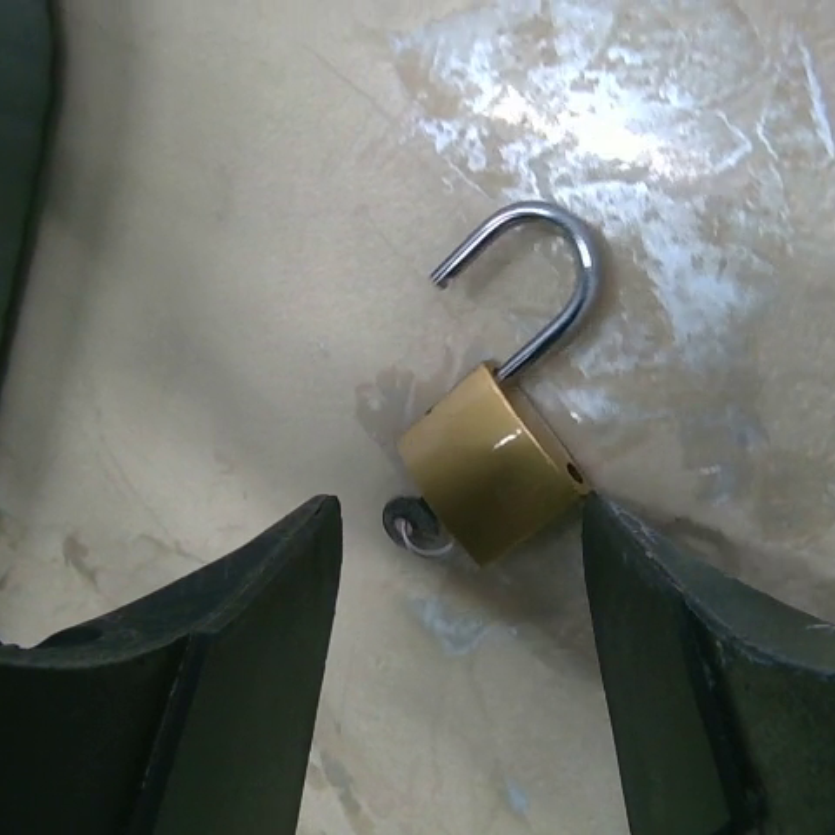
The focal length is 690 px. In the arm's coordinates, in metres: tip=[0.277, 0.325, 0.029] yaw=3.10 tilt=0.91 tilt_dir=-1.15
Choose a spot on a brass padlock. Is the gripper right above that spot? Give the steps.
Brass padlock: at (489, 465)
Spot straight below the gripper: (460, 510)
Error right in the image ≈ 0.007 m
Error up in the image ≈ 0.010 m
Image right, in the arm's axes = (cos(yaw), sin(yaw)) = (cos(3.10), sin(3.10)) = (-0.999, 0.042)
Image up, in the arm's axes = (-sin(yaw), cos(yaw)) = (-0.042, -0.999)
Move = error right · image right + error up · image up = 0.007 · (-0.999, 0.042) + 0.010 · (-0.042, -0.999) = (-0.007, -0.010) m
Goal = tip + move = (0.277, 0.325) + (-0.007, -0.010) = (0.270, 0.315) m
Distance to move = √((-0.007)² + (-0.010)²) = 0.012 m
Lined up (within 0.02 m)? 0.012 < 0.02, so yes
